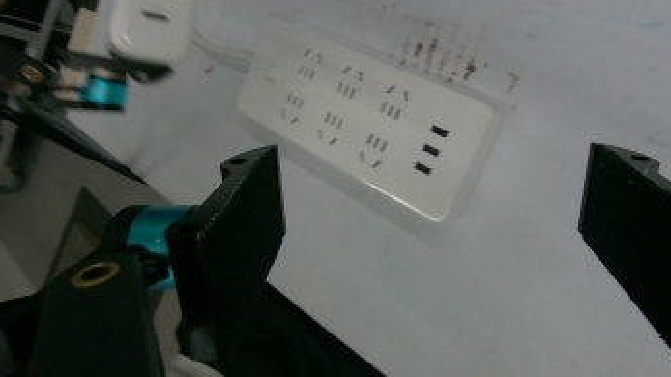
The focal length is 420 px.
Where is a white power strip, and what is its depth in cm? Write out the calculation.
Pixel: (401, 132)
Endpoints: (340, 171), (390, 64)
Size in the image = √((390 - 340)² + (171 - 64)²) = 118 px
True size ≈ 8.8 cm
Depth = focal length × true size / size in the image = 420 × 8.8 / 118 = 31.3 cm
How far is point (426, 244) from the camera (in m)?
0.313
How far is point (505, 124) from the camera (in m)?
0.295
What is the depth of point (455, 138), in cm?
28.0
